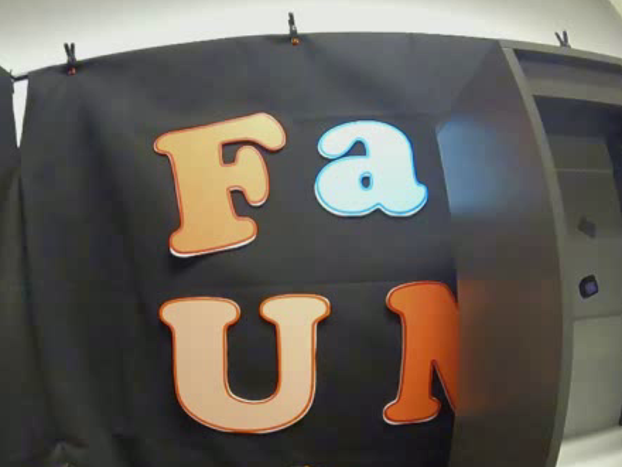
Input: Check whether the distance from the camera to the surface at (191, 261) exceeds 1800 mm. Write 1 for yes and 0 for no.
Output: 0
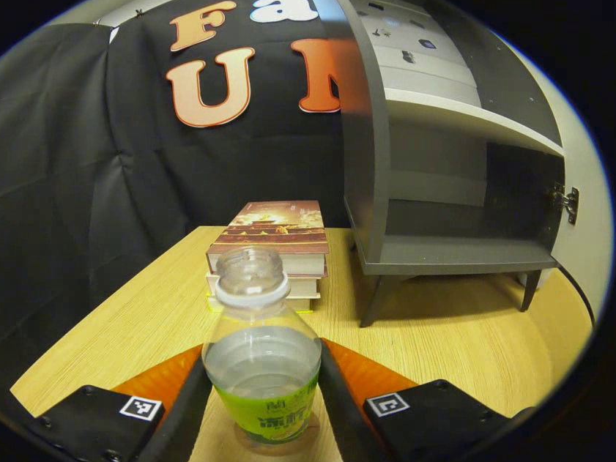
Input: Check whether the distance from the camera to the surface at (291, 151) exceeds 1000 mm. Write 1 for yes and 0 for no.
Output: 0
